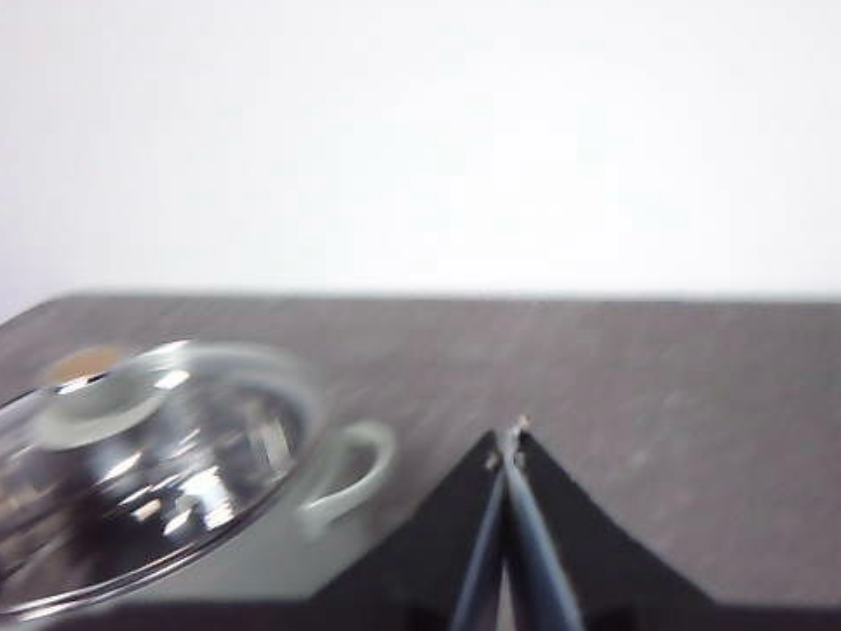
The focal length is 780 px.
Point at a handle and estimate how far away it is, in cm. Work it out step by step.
Position in the image: (371, 436)
Opposite edges: (321, 532), (376, 423)
Size in the image = sqrt((376 - 321)**2 + (532 - 423)**2) = 122 px
True size ~ 7.0 cm
Depth = focal length * true size / size in the image = 780 * 7.0 / 122 = 44.8 cm
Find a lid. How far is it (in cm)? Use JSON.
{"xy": [112, 474], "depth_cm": 52.8}
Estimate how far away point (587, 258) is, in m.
0.833
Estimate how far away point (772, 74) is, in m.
0.697
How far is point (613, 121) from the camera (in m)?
0.756
